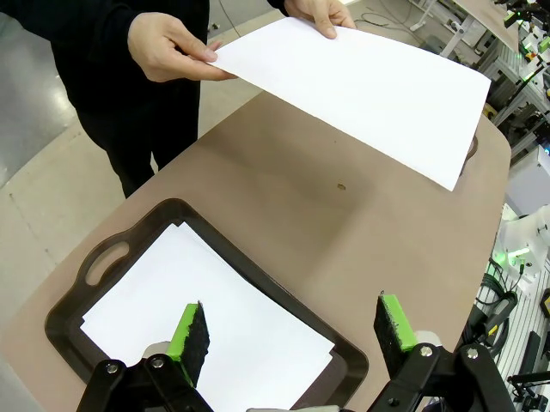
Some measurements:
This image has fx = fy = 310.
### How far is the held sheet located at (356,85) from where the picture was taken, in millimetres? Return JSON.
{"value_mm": 302}

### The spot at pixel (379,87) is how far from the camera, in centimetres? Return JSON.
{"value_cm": 29.8}

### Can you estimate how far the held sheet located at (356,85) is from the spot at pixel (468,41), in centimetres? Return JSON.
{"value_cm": 383.4}

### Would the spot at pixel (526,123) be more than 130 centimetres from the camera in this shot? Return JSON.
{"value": true}

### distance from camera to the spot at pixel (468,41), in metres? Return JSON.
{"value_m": 2.792}

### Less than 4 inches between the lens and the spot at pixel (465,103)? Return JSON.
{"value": false}

